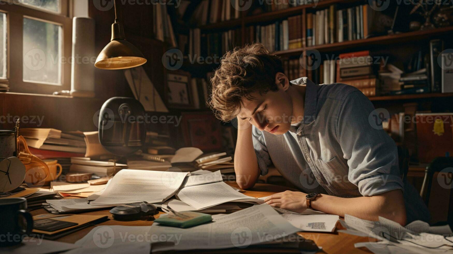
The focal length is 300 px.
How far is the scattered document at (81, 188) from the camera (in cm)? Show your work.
Edge pixels: (50, 185), (103, 188)
True span ≈ 21.3 cm
Span in pixels = √((103 - 50)² + (188 - 185)²) = 53 px
Distance from the camera = focal length · true span / span in pixels = 300 · 21.3 / 53 = 120.6 cm
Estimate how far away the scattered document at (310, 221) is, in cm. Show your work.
Edge pixels: (282, 215), (339, 217)
True span ≈ 14.5 cm
Span in pixels = √((339 - 282)² + (217 - 215)²) = 57 px
Distance from the camera = focal length · true span / span in pixels = 300 · 14.5 / 57 = 76.3 cm
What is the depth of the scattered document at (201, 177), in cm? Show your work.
Edge pixels: (183, 182), (222, 177)
True span ≈ 16.2 cm
Span in pixels = √((222 - 183)² + (182 - 177)²) = 39 px
Distance from the camera = focal length · true span / span in pixels = 300 · 16.2 / 39 = 124.6 cm
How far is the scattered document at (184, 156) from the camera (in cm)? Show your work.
Edge pixels: (173, 155), (202, 154)
True span ≈ 16.5 cm
Span in pixels = √((202 - 173)² + (155 - 154)²) = 29 px
Distance from the camera = focal length · true span / span in pixels = 300 · 16.5 / 29 = 170.7 cm
